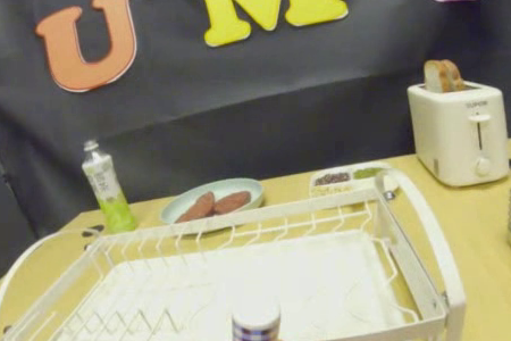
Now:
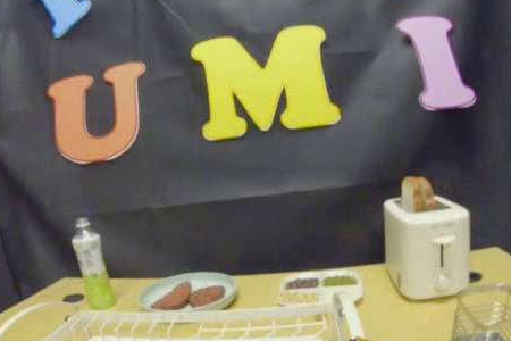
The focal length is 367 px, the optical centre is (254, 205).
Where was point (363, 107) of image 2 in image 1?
[370, 1]
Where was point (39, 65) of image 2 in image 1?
[22, 8]
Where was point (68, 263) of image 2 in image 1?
[83, 195]
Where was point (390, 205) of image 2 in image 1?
[414, 90]
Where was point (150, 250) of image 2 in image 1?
[166, 167]
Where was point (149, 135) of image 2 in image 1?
[148, 52]
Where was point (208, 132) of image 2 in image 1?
[210, 39]
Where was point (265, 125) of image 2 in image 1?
[269, 25]
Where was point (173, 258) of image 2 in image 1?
[191, 172]
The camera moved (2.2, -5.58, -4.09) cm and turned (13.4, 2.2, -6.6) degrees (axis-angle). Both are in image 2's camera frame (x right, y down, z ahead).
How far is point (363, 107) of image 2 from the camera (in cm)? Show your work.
Same point in image 1: (370, 1)
Lens distortion: too large to triangulate
Depth ≈ 82.9 cm
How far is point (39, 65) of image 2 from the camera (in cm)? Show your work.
Same point in image 1: (22, 8)
Lens distortion: too large to triangulate
Depth ≈ 89.3 cm
